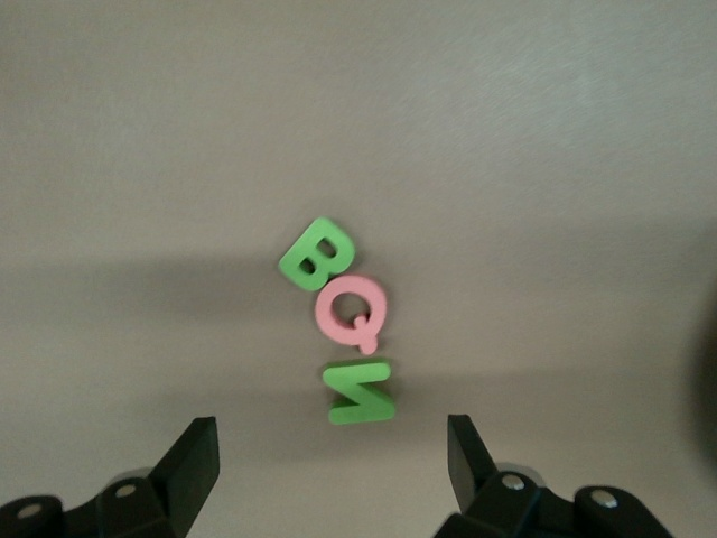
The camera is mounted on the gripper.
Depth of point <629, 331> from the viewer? Point <629, 331> sits about 20.3 cm away.
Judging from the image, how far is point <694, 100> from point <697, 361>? The distance is about 11.9 cm.
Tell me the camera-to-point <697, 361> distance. 20.4 cm, roughly.
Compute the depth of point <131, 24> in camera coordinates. Roughly 18.6 cm from the viewpoint.
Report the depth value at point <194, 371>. 21.2 cm or so.
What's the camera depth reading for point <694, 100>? 18.5 cm or so.
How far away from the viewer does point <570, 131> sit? Estimated at 18.9 cm.
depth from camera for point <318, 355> 21.0 cm, roughly.
